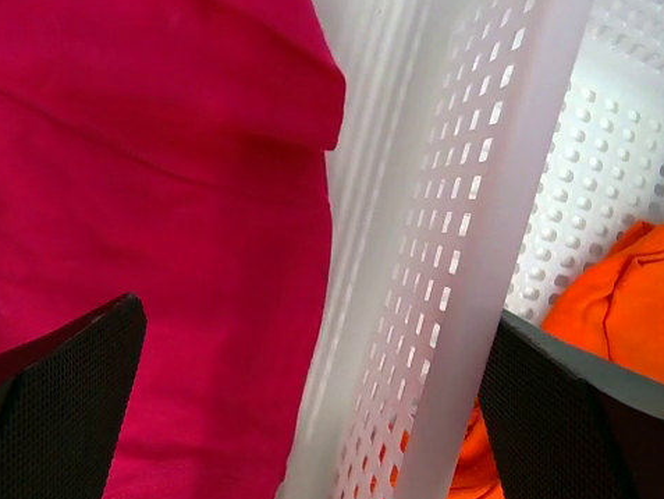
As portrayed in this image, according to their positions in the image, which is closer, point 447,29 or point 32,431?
point 32,431

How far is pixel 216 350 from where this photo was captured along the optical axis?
0.203 meters

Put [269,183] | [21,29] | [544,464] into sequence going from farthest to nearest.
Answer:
1. [269,183]
2. [21,29]
3. [544,464]

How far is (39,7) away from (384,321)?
16.2cm

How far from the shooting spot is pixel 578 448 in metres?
0.091

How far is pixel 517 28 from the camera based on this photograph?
140 millimetres

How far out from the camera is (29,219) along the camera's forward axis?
174 mm

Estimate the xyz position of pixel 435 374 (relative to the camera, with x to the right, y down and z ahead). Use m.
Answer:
(0.023, 0.028, 0.125)

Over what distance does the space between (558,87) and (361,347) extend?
138 millimetres

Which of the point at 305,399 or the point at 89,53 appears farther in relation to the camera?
the point at 305,399

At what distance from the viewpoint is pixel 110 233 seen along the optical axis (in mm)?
183

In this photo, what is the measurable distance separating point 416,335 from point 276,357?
2.51 inches

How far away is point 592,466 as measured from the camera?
8.6 centimetres

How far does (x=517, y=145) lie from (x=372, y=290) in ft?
0.379

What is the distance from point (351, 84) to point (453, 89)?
1.54 inches

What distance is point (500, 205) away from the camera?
0.121 m

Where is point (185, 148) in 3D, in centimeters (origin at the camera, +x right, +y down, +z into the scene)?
(-5.0, -3.4, 18.4)

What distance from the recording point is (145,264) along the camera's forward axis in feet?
0.619

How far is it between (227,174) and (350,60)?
67 mm

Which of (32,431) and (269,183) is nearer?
(32,431)

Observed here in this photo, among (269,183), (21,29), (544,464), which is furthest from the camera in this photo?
(269,183)

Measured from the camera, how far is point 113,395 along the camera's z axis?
12.7 centimetres

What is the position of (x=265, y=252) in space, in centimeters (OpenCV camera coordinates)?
(-2.5, 0.1, 20.0)
